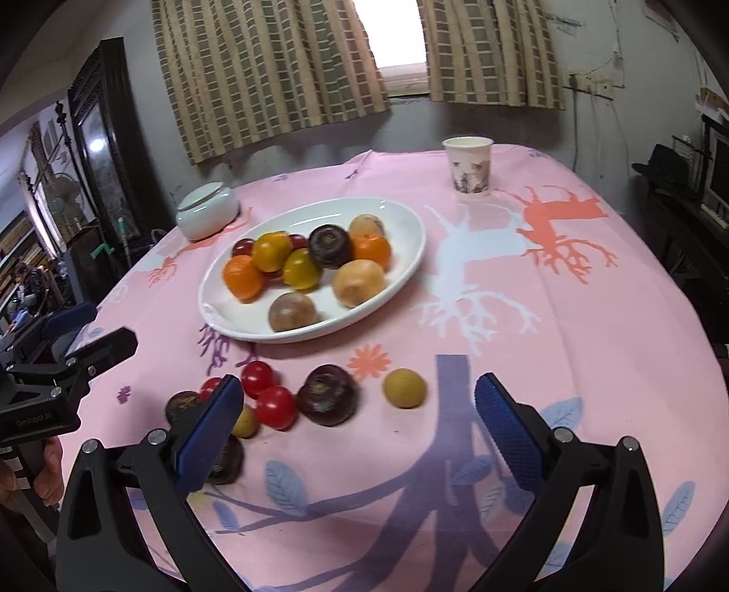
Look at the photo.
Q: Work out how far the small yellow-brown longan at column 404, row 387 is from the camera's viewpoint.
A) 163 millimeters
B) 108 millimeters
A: A)
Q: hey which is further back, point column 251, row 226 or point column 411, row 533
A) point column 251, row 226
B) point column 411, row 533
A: A)
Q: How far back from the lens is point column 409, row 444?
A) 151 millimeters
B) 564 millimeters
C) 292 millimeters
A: A)
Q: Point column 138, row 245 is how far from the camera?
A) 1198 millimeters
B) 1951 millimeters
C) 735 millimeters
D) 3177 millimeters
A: A)
